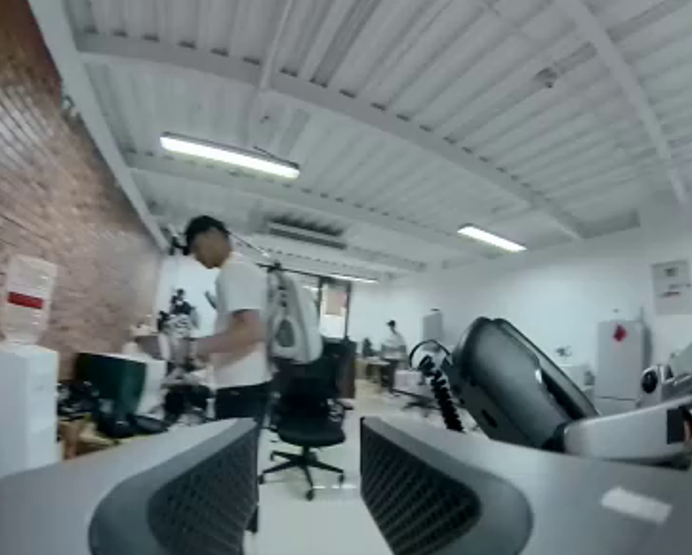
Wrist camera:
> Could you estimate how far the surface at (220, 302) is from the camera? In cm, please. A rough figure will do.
91
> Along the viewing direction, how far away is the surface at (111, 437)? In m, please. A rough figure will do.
0.70
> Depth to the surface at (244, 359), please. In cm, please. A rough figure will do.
87
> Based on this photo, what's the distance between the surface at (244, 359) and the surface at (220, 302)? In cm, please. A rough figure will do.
21
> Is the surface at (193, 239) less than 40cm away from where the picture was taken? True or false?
False.
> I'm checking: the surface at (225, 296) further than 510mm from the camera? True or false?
True.
